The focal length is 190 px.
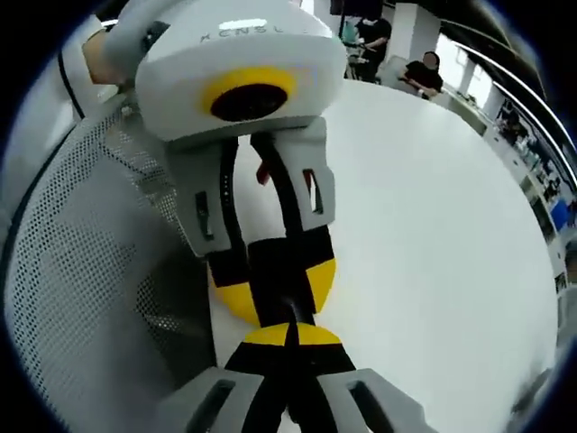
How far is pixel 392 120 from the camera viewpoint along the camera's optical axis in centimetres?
34.1

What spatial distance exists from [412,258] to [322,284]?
116 millimetres

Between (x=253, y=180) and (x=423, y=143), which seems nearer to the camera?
(x=253, y=180)

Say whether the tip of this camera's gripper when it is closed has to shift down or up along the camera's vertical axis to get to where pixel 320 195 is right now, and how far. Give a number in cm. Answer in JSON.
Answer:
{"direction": "up", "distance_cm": 7.7}

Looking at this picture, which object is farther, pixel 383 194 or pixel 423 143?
pixel 423 143

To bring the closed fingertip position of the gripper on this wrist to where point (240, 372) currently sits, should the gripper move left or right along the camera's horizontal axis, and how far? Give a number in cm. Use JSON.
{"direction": "left", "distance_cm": 3.0}

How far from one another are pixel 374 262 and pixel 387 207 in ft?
0.246

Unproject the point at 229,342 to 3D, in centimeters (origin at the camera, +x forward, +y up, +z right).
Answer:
(13.1, -9.1, -4.9)

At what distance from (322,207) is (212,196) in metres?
0.065

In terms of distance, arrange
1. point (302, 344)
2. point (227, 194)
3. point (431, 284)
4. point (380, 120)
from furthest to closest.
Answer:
point (380, 120)
point (431, 284)
point (227, 194)
point (302, 344)

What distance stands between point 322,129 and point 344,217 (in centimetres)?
11.6

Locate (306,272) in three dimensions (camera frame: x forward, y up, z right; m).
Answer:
(0.125, -0.028, 0.012)

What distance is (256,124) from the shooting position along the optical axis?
3.10 inches

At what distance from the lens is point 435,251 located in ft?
0.580

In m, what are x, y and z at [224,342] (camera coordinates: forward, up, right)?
(0.130, -0.091, -0.054)

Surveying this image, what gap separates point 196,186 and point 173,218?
0.143m

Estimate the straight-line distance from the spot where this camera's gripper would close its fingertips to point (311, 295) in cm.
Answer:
1.2

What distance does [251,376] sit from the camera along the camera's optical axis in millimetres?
53

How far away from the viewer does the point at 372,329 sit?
0.139 metres

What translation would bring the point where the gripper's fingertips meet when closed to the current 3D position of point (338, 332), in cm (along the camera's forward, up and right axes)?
(1.1, -2.9, 2.9)

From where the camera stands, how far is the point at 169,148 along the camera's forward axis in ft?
0.244

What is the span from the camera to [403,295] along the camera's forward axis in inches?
6.03

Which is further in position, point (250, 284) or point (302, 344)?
point (250, 284)

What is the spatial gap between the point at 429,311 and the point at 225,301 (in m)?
0.191

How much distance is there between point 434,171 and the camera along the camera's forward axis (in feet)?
0.830

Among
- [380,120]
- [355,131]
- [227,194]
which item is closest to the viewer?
[227,194]

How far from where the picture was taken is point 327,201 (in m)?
0.113
